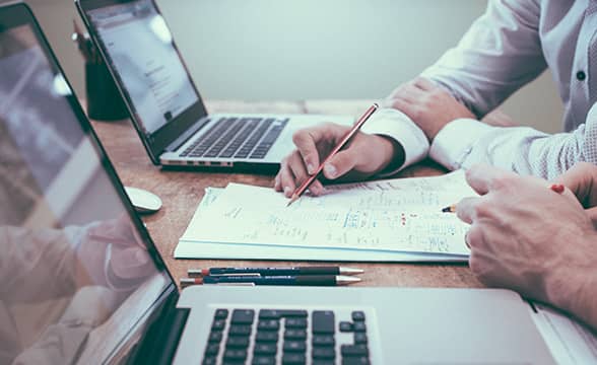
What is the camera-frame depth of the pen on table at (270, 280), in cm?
54.4
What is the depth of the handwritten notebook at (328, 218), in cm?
66.8
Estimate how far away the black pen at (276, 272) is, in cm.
56.5
